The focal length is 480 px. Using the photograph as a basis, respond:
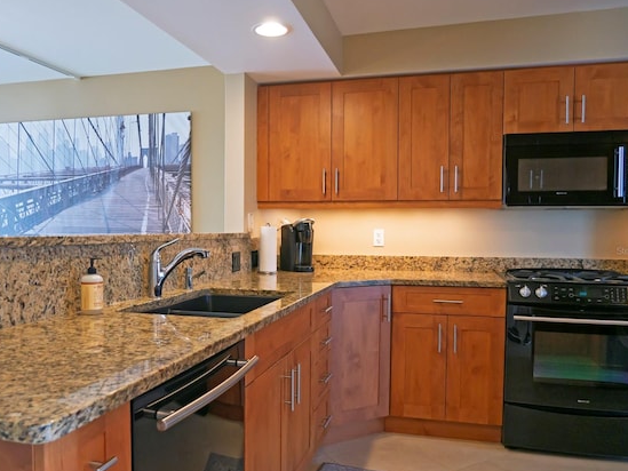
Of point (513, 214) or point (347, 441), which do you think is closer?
point (347, 441)

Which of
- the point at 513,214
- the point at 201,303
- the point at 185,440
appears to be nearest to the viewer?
the point at 185,440

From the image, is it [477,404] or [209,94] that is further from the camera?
[209,94]

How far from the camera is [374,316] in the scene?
2.76 m

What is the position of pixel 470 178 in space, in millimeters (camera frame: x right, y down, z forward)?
(940, -339, 2974)

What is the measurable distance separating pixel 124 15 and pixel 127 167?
121cm

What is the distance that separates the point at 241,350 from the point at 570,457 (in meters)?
2.09

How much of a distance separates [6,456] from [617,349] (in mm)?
2695

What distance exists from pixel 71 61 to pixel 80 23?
76cm

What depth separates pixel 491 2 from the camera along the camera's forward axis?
8.83ft

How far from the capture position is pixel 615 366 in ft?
8.24

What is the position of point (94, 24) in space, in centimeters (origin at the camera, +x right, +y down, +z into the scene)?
(-135, -130, 297)

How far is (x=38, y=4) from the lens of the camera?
2715 mm

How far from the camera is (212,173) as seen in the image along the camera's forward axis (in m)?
3.66

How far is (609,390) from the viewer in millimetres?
2509

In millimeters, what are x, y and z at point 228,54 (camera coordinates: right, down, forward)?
(-470, -988, 2659)

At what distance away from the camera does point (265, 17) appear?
2178 millimetres

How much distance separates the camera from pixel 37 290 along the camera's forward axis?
4.68ft

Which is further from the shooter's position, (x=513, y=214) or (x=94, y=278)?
(x=513, y=214)

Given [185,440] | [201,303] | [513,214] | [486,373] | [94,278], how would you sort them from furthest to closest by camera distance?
[513,214] → [486,373] → [201,303] → [94,278] → [185,440]

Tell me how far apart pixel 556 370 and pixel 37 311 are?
2.44 m

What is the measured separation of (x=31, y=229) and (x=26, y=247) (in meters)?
2.98

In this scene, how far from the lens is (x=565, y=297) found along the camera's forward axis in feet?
8.31
